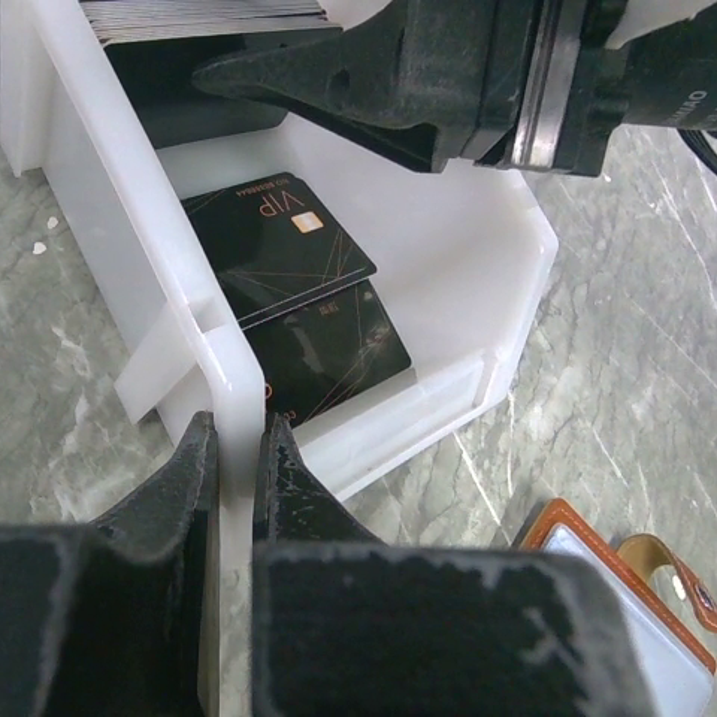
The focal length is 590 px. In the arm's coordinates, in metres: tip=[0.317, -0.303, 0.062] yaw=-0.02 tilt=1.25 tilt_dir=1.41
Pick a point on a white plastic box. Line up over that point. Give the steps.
White plastic box: pixel (462, 242)
Spot straight below the gripper: (218, 469)
Gap right in the image ≈ 0.068 m
Gap up in the image ≈ 0.073 m
Image right, in the arm's axes = (cos(yaw), sin(yaw)) = (cos(-0.02), sin(-0.02)) = (1.000, -0.020)
Image up, in the arm's axes = (-sin(yaw), cos(yaw)) = (0.020, 1.000)
Move = gap right · image right + gap up · image up = 0.068 · (1.000, -0.020) + 0.073 · (0.020, 1.000) = (0.069, 0.072) m
New position = tip + move = (0.317, -0.303) + (0.069, 0.072) = (0.386, -0.231) m
Distance to move = √(0.069² + 0.072²) = 0.100 m
Lined up before moving (within 0.02 m)? 0.100 ≥ 0.02, so no
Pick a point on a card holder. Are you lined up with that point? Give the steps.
Card holder: pixel (678, 665)
Spot straight below the gripper: (218, 469)
Gap right in the image ≈ -0.023 m (measured in the arm's xy plane; from this camera angle, the point appears right of the landing spot)
Gap up in the image ≈ -0.038 m
Image right, in the arm's axes = (cos(yaw), sin(yaw)) = (cos(-0.02), sin(-0.02)) = (1.000, -0.020)
Image up, in the arm's axes = (-sin(yaw), cos(yaw)) = (0.020, 1.000)
Move = gap right · image right + gap up · image up = -0.023 · (1.000, -0.020) + (-0.038) · (0.020, 1.000) = (-0.024, -0.038) m
New position = tip + move = (0.317, -0.303) + (-0.024, -0.038) = (0.293, -0.341) m
Distance to move = √((-0.024)² + (-0.038)²) = 0.045 m
Lined up (within 0.02 m)? 0.045 ≥ 0.02, so no
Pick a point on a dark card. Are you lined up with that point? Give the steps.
Dark card: pixel (280, 253)
Spot straight below the gripper: (218, 469)
Gap right in the image ≈ 0.013 m
Gap up in the image ≈ 0.073 m
Image right, in the arm's axes = (cos(yaw), sin(yaw)) = (cos(-0.02), sin(-0.02)) = (1.000, -0.020)
Image up, in the arm's axes = (-sin(yaw), cos(yaw)) = (0.020, 1.000)
Move = gap right · image right + gap up · image up = 0.013 · (1.000, -0.020) + 0.073 · (0.020, 1.000) = (0.014, 0.073) m
New position = tip + move = (0.317, -0.303) + (0.014, 0.073) = (0.331, -0.230) m
Distance to move = √(0.014² + 0.073²) = 0.074 m
Lined up (within 0.02 m)? 0.074 ≥ 0.02, so no
